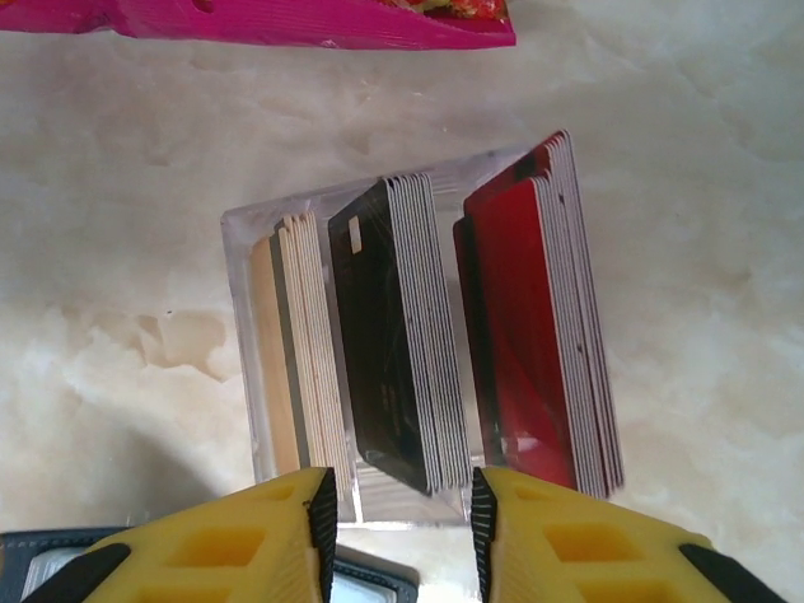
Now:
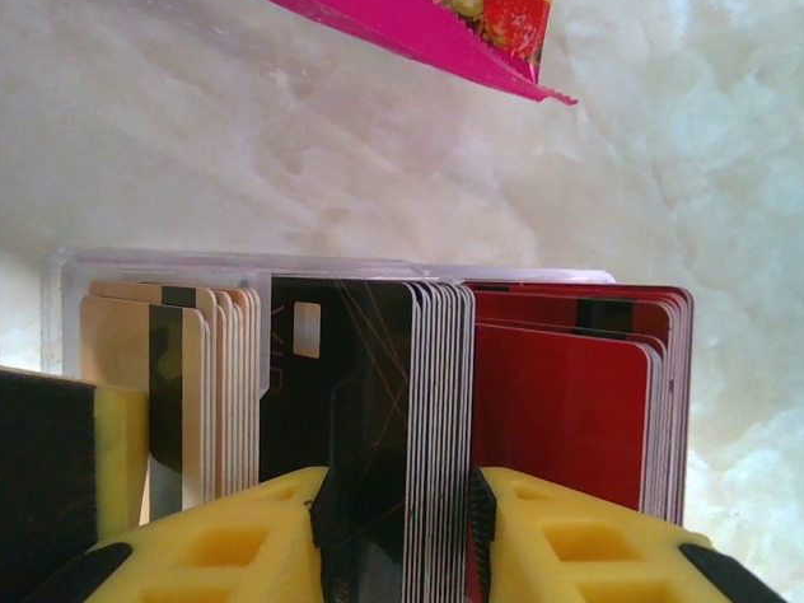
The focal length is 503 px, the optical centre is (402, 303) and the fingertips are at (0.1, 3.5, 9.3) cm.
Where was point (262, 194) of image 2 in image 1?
[346, 173]
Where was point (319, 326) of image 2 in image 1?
[359, 231]
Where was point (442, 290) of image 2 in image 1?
[407, 178]
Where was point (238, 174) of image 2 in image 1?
[329, 164]
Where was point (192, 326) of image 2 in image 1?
[284, 240]
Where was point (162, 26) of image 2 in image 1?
[272, 86]
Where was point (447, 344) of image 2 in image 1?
[417, 225]
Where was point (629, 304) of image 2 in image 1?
[532, 153]
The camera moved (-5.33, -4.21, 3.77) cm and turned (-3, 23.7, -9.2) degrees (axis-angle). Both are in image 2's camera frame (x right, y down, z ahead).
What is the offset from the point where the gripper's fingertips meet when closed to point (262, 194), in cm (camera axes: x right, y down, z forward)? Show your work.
Match in image 1: (346, 173)
Lens distortion: small
Without the rotation = (346, 173) rotated by (3, -23.7, 9.2) degrees = (138, 97)
Disparity in x = 138 - 262 = -124 px
Pixels from centre = 138 - 402 = -264 px
Depth = (focal length * move right - pixels from centre * move ahead) / disparity = (503 * (-5.33) - (-264) * 3.77) / (-124) = (-2680.99 - (-995.28)) / (-124) = -1685.71 / (-124) = 13.6 cm
Right of the camera = (x - centre x) * depth / focal length = (262 - 402) * 13.6 / 503 = -3.8 cm
Down from the camera = (y - centre y) * depth / focal length = (194 - 303) * 13.6 / 503 = -2.9 cm
Offset = (right, down, depth) - fingertips = (-3.8, -2.9, 13.6) - (0.1, 3.5, 9.3) = (-3.9, -6.4, 4.3) cm
Between the fingers? no
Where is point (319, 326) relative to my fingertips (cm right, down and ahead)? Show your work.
Match in image 1: (359, 231)
Lens distortion: small
Without the rotation = (359, 231) rotated by (3, -23.7, 9.2) degrees = (144, 167)
Disparity in x = 144 - 319 = -175 px
Pixels from centre = 144 - 402 = -258 px
Depth = (focal length * move right - pixels from centre * move ahead) / disparity = (503 * (-5.33) - (-258) * 3.77) / (-175) = (-2680.99 - (-972.66)) / (-175) = -1708.33 / (-175) = 9.8 cm
Right of the camera = (x - centre x) * depth / focal length = (319 - 402) * 9.8 / 503 = -1.6 cm
Down from the camera = (y - centre y) * depth / focal length = (326 - 303) * 9.8 / 503 = 0.4 cm
Offset = (right, down, depth) - fingertips = (-1.6, 0.4, 9.8) - (0.1, 3.5, 9.3) = (-1.7, -3.1, 0.5) cm
Between the fingers? no
